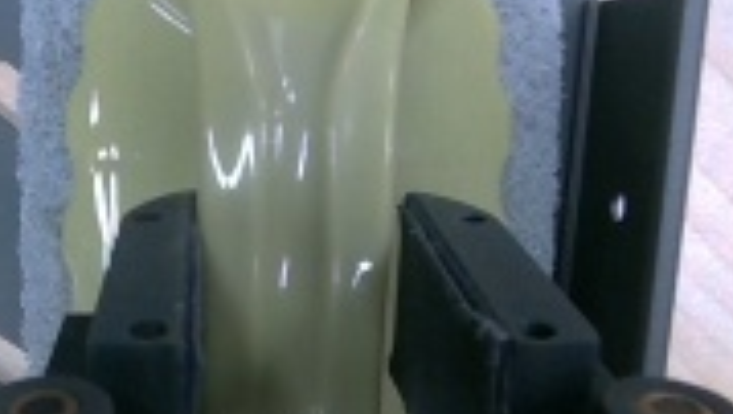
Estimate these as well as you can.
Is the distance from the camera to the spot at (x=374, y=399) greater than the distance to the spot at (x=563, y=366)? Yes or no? Yes.
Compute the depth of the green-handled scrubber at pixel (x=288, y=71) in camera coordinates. 3.6 in.
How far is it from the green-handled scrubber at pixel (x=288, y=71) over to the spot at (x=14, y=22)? 3.0 in.
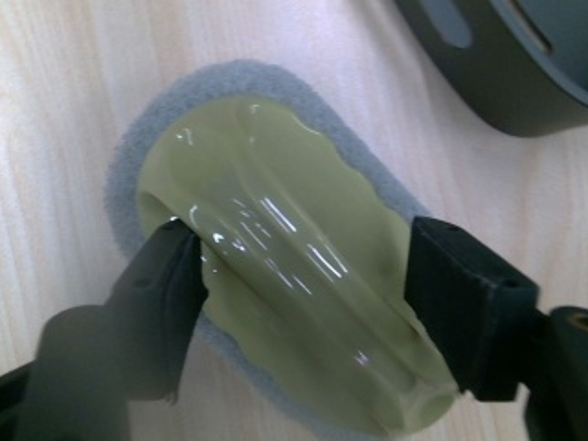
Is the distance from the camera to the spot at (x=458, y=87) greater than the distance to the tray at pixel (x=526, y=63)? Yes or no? Yes.
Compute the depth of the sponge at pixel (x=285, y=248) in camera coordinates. 3.7 in.
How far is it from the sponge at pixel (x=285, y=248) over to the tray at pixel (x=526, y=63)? 3.3 in.
